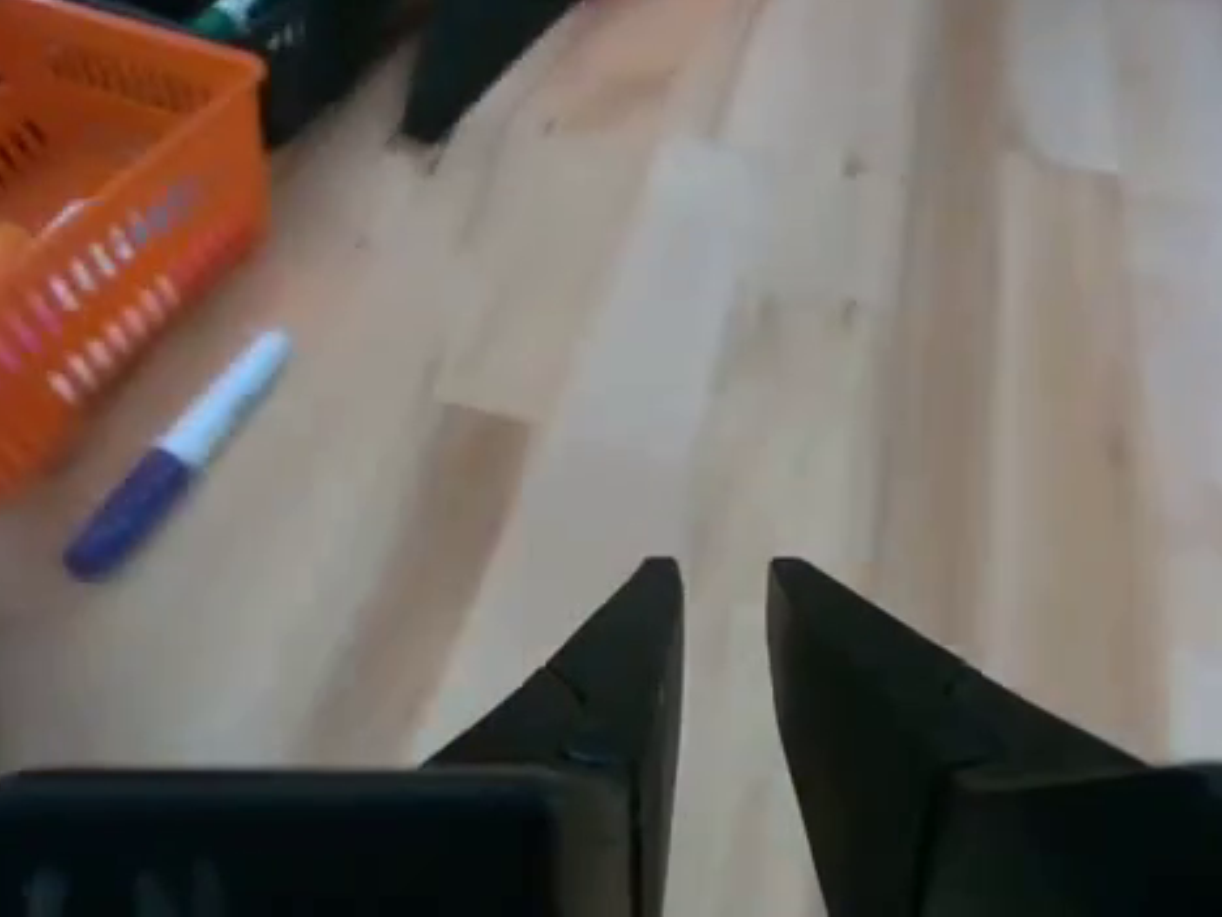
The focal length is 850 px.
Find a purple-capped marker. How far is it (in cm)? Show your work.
Position in the image: (144, 497)
Edge pixels: (77, 575), (285, 337)
Size in the image = sqrt((285 - 77)**2 + (575 - 337)**2) = 316 px
Real size ~ 8.6 cm
Distance = focal length * real size / size in the image = 850 * 8.6 / 316 = 23.1 cm
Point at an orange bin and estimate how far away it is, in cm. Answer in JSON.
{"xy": [100, 118], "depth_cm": 29.0}
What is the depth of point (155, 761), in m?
0.19
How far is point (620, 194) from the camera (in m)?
0.31
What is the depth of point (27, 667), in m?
0.20
